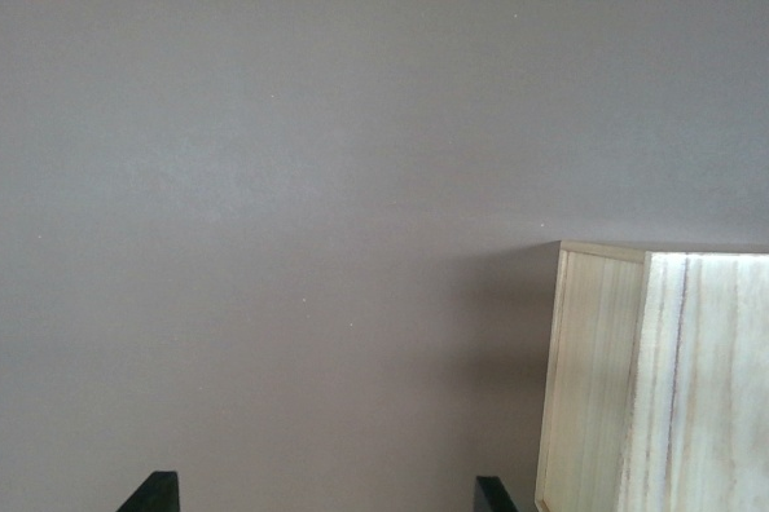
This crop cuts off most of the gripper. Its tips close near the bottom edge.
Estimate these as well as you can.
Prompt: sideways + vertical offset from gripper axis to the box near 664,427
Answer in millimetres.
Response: Right: 267 millimetres and down: 54 millimetres.

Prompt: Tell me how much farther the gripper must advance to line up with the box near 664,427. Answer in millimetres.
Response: About 250 millimetres.

